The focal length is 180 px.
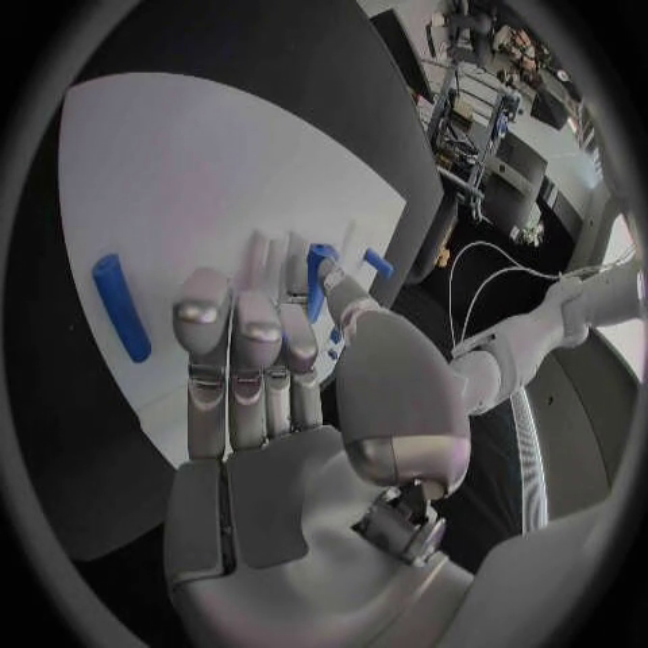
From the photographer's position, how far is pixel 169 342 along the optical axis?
0.336 feet

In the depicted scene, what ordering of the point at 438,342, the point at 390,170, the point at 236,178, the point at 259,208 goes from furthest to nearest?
the point at 438,342, the point at 390,170, the point at 259,208, the point at 236,178

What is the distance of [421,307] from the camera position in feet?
6.625

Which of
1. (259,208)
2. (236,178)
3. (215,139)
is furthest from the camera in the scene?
(259,208)

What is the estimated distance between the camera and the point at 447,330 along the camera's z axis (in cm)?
197.9

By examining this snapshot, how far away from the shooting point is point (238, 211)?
98 millimetres

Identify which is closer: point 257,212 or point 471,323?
point 257,212

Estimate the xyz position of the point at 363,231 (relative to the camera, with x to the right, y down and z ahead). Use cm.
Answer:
(5.6, -9.3, 21.5)

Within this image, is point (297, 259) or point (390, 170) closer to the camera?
point (297, 259)

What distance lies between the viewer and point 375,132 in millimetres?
142

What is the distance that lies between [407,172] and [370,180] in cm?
11.6

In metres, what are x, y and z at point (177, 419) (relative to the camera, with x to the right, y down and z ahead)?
(-0.143, 0.078, 0.140)

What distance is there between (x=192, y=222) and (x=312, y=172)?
0.090m

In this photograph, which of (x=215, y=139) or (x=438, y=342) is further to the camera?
(x=438, y=342)

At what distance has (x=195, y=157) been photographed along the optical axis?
2.49 inches

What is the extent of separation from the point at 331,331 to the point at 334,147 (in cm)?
21.9

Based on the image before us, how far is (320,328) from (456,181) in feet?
3.871

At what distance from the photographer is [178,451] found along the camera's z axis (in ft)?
0.528

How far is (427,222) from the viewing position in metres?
0.481

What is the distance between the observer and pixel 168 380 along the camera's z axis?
0.374 feet

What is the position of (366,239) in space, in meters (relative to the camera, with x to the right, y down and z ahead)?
(0.064, -0.091, 0.232)

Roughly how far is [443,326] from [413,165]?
7.512 feet
